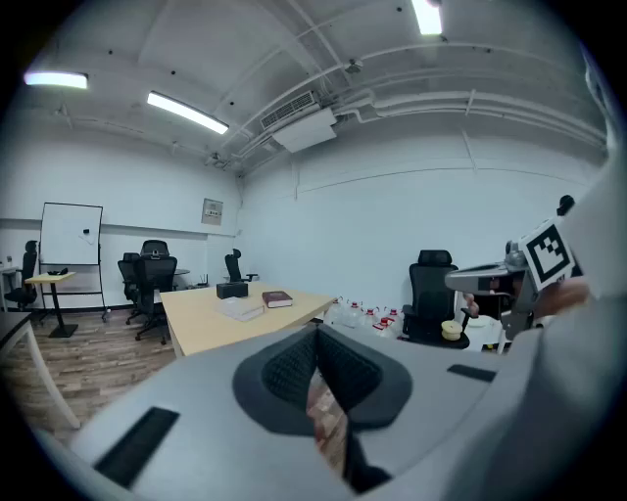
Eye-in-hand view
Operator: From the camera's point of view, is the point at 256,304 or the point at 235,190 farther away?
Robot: the point at 235,190
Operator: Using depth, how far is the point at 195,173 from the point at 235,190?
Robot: 101 centimetres
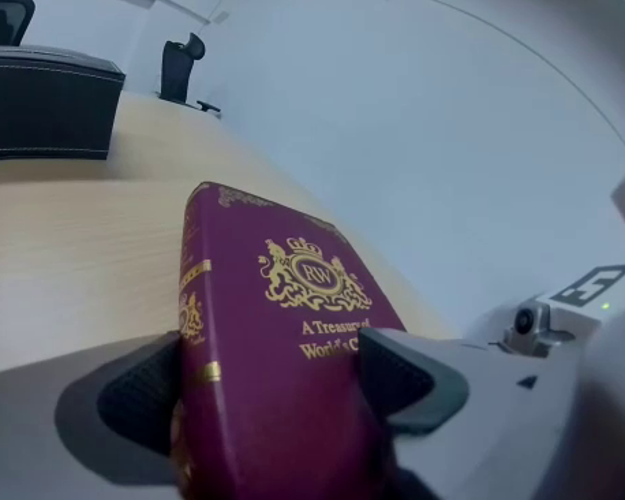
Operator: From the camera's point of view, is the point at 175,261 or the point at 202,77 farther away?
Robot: the point at 202,77
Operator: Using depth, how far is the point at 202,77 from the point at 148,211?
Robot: 245 centimetres
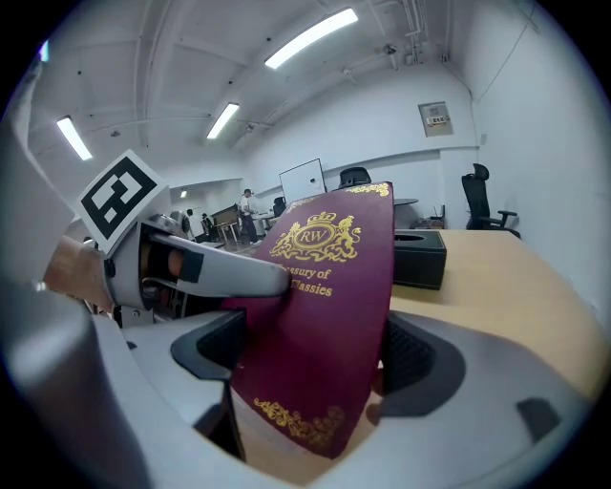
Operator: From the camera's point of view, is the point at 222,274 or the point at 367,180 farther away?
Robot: the point at 367,180
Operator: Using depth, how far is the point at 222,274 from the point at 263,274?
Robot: 3 centimetres
